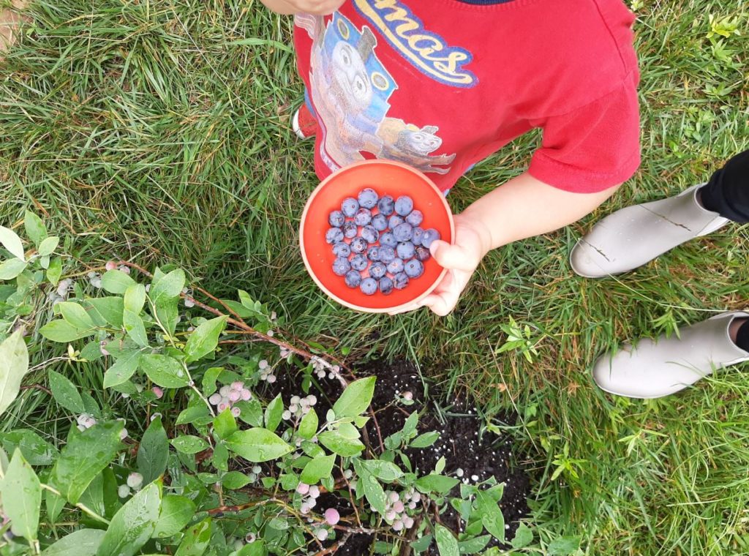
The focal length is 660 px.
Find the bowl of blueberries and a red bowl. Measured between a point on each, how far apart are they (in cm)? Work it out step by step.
Bowl of blueberries: at (374, 235), depth ≈ 53.6 cm
Red bowl: at (382, 186), depth ≈ 54.4 cm
Gap in the image plane ≈ 4.2 cm
Depth gap = 54.4 - 53.6 = 0.8 cm
Straight-line distance = sqrt(gap in the image plane^2 + depth gap^2) = sqrt(4.2^2 + 0.8^2) = 4.3 cm
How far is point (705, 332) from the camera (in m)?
0.74
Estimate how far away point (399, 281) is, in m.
0.53
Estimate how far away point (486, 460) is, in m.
0.72
